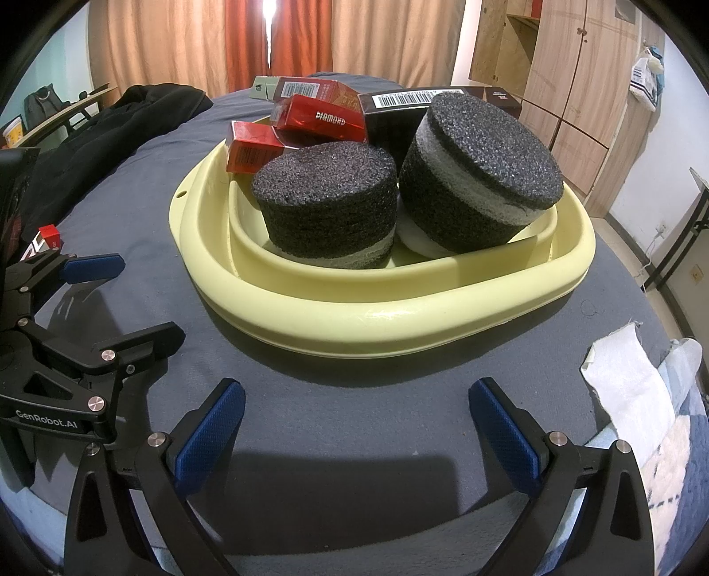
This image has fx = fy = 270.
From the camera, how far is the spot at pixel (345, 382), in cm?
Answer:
Depth: 11.3cm.
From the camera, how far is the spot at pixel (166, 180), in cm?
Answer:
I'd say 22.9cm.
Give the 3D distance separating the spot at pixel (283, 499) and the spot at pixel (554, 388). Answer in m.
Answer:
Straight line: 0.132m.
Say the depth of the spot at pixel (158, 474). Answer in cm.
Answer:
It's about 4.7cm away.
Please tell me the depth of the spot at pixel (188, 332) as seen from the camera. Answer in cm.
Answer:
12.7cm or so.
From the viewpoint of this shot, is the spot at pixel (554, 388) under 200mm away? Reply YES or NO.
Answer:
YES
